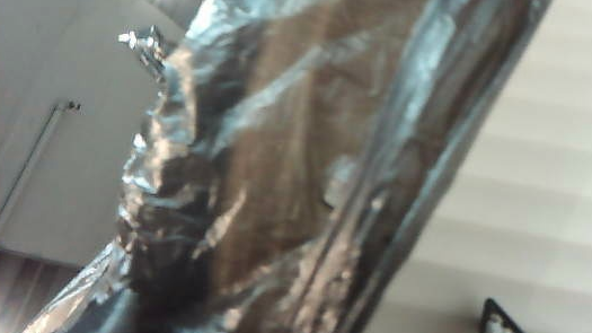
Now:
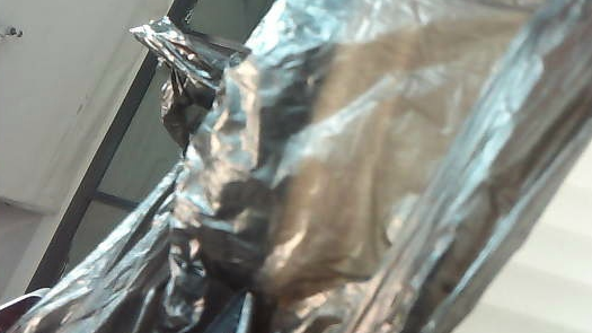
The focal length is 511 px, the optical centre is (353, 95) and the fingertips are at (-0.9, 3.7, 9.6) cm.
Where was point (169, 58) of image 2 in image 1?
[146, 63]
